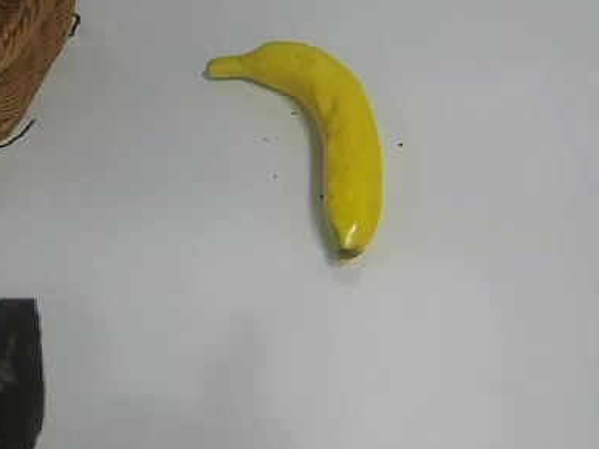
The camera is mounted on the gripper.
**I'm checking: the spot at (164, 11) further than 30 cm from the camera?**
yes

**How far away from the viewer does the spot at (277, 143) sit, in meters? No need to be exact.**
about 0.50 m

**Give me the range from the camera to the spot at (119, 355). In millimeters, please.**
about 412 mm

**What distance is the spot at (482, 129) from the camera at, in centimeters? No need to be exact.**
about 50 cm

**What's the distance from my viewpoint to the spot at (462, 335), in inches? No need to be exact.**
about 16 in

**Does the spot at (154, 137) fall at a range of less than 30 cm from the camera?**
no

